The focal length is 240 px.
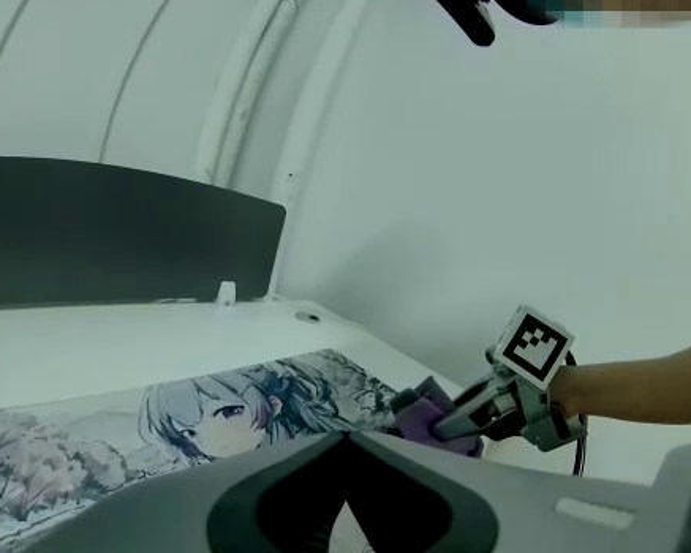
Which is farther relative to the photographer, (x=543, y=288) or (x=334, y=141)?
(x=334, y=141)

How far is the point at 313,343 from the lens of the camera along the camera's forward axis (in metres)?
0.47

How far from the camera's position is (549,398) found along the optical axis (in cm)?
17.0

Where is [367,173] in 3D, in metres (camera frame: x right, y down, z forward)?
(0.060, -0.287, 0.648)

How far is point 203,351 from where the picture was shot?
323 mm

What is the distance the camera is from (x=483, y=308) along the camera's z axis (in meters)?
0.50

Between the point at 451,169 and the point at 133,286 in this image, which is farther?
the point at 451,169

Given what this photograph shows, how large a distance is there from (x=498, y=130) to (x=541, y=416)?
1.964 feet

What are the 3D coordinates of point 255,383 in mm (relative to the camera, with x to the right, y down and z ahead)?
(-124, 143, 291)

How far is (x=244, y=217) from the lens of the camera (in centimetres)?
50.2

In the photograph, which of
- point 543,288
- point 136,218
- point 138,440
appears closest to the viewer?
point 138,440

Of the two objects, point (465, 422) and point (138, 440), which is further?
point (465, 422)

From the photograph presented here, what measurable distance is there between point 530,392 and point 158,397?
40.1cm

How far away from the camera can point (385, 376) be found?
41.6 cm

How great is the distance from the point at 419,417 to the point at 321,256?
55.9 centimetres

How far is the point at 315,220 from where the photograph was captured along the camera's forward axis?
736 mm

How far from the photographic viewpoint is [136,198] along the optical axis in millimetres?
336

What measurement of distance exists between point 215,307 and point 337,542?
19.69 inches

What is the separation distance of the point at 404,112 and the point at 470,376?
0.70 m

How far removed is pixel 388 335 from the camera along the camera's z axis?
0.62m

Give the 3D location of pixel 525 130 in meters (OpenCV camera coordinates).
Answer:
(0.409, -0.356, 0.448)

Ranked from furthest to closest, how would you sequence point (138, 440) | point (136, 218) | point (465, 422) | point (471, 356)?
point (471, 356), point (136, 218), point (465, 422), point (138, 440)

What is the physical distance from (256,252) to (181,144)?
12.33 inches
